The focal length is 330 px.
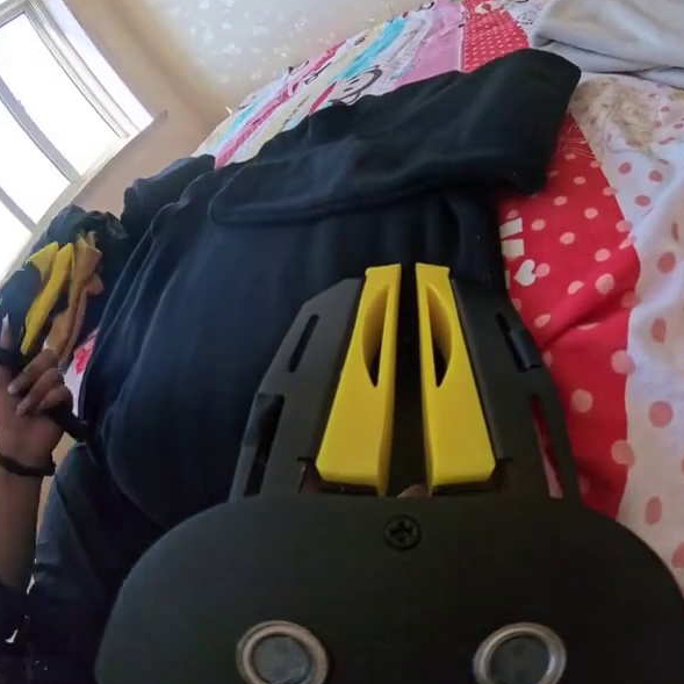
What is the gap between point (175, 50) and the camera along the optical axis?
50.26 inches

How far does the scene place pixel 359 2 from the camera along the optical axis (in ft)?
2.97

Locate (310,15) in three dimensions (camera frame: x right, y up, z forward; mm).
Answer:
(-228, 1448, 1007)

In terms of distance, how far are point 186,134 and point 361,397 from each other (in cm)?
214.5

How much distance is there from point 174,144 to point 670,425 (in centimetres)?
215.0

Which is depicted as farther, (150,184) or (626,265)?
(150,184)

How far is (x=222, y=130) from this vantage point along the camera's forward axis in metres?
1.18

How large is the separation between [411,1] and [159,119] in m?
1.49

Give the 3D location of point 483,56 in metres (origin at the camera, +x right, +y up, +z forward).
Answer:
(0.187, 0.400, 0.312)

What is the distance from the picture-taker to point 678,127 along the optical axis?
10.5cm

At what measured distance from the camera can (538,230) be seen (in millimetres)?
138

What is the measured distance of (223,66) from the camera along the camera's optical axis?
52.80 inches

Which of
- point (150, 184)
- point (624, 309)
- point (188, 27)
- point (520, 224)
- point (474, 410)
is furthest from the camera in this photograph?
point (188, 27)

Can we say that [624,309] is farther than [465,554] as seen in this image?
Yes

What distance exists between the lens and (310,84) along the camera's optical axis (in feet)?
2.40

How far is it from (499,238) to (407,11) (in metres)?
1.51

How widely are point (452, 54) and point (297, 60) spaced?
52.14 inches

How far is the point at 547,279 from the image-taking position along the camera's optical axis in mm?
123

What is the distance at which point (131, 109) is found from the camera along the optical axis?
4.578 feet

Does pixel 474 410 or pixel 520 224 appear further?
pixel 520 224

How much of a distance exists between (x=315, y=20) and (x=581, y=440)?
1.77 metres

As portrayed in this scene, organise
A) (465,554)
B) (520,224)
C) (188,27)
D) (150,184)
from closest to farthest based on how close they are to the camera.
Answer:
1. (465,554)
2. (520,224)
3. (150,184)
4. (188,27)

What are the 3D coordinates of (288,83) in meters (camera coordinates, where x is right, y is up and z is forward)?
(-0.268, 1.028, 1.060)
